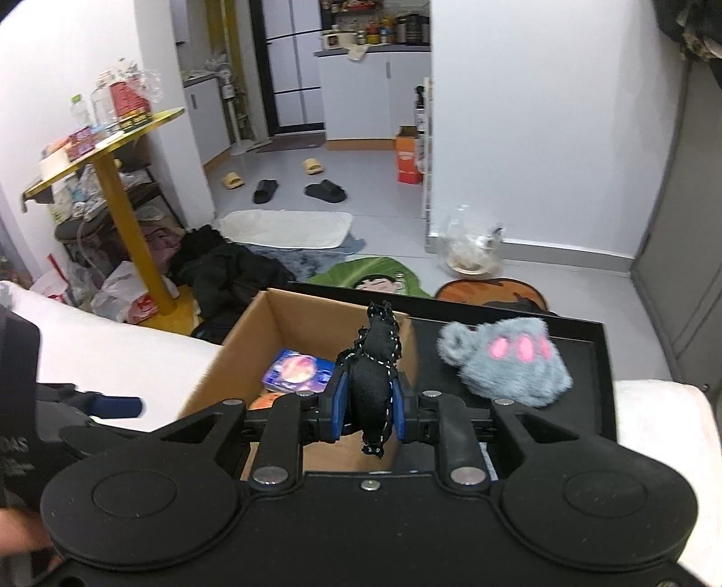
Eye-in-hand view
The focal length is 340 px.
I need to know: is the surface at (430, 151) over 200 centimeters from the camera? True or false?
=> False
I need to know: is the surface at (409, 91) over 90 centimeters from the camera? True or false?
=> True
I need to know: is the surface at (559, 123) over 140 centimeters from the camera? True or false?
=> False
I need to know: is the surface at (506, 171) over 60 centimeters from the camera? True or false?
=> True
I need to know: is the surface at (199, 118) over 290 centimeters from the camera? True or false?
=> False
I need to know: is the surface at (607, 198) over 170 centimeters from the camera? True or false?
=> False
